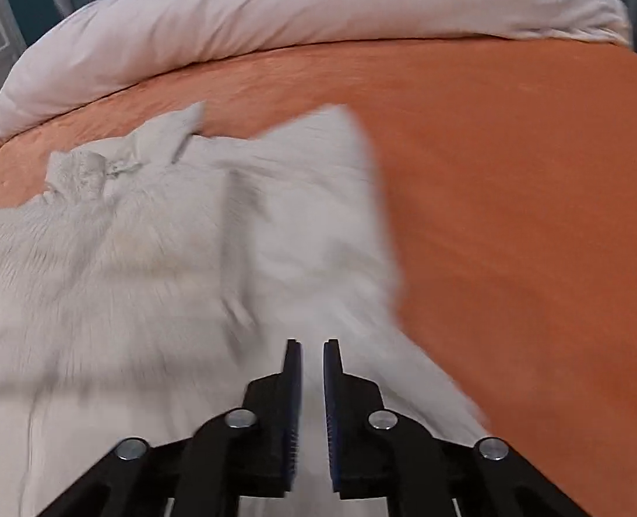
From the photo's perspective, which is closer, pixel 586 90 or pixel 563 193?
pixel 563 193

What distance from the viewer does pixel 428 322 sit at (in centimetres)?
21.0

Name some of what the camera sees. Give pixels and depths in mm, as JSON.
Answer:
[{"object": "rolled pale duvet", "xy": [313, 6], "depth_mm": 516}]

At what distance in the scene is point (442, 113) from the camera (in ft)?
1.194

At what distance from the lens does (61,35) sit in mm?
546

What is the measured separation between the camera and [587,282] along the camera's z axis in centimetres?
20.4

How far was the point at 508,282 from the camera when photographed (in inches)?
8.58

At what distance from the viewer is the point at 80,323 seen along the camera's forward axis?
170 millimetres

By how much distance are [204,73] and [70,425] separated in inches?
24.81

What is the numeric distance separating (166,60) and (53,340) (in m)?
0.644

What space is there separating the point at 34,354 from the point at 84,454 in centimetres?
8.2

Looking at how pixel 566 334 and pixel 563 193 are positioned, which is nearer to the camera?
pixel 566 334

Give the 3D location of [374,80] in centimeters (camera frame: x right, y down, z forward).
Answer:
(7.7, -24.1, 43.9)

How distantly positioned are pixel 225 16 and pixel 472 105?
1.537 ft

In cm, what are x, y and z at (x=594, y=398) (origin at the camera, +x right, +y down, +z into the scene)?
(16.4, 8.3, 15.4)

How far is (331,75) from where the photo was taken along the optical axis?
0.468m

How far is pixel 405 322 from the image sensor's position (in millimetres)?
213

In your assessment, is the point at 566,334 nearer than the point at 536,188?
Yes
